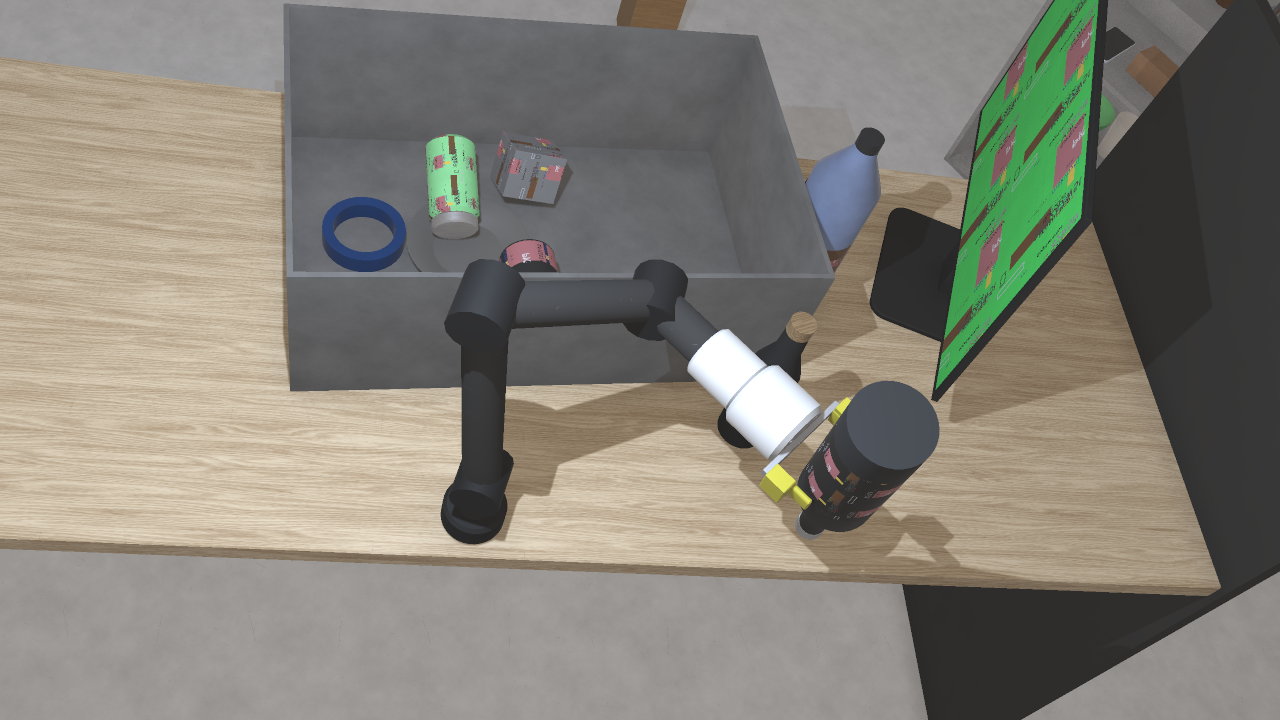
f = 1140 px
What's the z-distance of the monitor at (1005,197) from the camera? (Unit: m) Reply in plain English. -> I'd estimate 1.43 m.
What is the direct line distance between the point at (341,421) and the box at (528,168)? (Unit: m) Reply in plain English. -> Estimated: 0.41 m.
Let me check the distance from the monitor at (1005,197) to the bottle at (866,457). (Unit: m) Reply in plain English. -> Somewhere around 0.66 m.
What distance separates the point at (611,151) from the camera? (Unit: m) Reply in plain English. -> 1.64 m, roughly.
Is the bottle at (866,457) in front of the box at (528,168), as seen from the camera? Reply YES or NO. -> YES
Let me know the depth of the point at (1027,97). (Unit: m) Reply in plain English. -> It's 1.51 m away.
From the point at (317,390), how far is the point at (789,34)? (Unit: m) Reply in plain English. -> Around 2.27 m.
